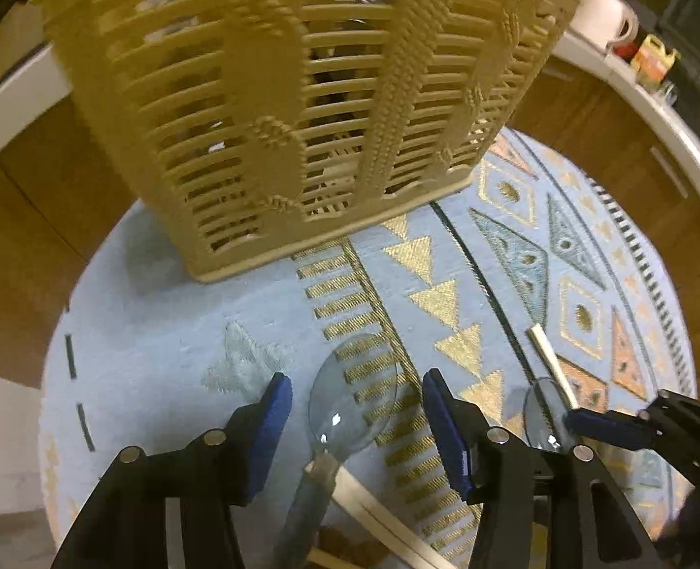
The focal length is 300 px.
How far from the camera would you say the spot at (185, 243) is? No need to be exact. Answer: 4 inches
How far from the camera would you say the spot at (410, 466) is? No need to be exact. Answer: 4 inches
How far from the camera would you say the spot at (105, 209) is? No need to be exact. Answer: 8 inches
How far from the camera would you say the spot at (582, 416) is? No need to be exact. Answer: 5 inches
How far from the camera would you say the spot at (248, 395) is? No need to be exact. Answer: 5 inches
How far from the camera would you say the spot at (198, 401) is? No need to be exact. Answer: 4 inches
